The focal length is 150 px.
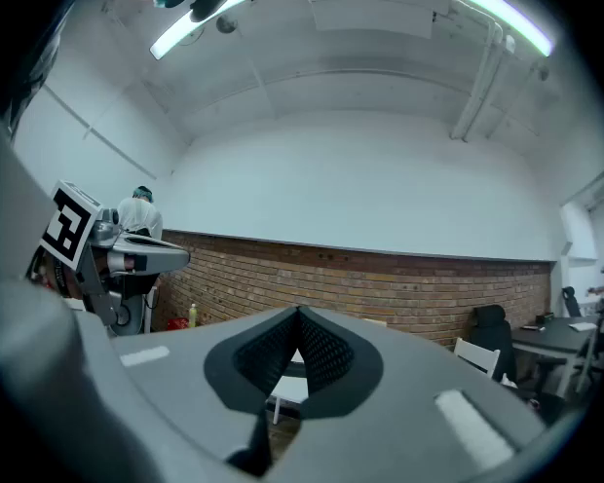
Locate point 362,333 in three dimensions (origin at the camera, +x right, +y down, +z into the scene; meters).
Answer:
(0.033, 0.050, 0.069)

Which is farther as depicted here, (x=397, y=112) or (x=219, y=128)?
(x=219, y=128)

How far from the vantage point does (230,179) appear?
1.400 metres

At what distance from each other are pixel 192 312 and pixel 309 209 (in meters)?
1.376

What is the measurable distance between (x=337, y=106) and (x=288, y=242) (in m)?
1.739

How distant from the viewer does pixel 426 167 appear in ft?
3.231

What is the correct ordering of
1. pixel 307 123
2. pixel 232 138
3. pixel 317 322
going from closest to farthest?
1. pixel 317 322
2. pixel 307 123
3. pixel 232 138

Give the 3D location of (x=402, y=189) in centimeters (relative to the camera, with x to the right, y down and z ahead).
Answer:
(78.9, -40.0, 98.3)

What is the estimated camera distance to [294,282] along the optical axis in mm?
1113

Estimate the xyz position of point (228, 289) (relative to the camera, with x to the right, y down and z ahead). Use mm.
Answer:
(-657, 438, 1211)

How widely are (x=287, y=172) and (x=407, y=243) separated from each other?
1.122 meters

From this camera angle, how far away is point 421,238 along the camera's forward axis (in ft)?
2.831

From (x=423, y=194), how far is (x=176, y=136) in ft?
11.858

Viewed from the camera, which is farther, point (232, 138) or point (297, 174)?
point (232, 138)

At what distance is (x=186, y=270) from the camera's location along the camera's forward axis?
1387 millimetres

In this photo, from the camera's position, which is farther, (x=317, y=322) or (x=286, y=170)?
(x=286, y=170)

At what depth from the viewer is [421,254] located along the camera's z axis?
0.855 metres

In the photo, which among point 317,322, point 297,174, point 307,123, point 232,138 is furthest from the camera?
point 232,138

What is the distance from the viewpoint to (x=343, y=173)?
1127 millimetres

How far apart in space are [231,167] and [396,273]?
1.908 m

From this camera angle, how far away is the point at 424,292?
0.880 m

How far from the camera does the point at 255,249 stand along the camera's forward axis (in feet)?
4.149

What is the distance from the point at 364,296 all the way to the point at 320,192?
0.853 meters
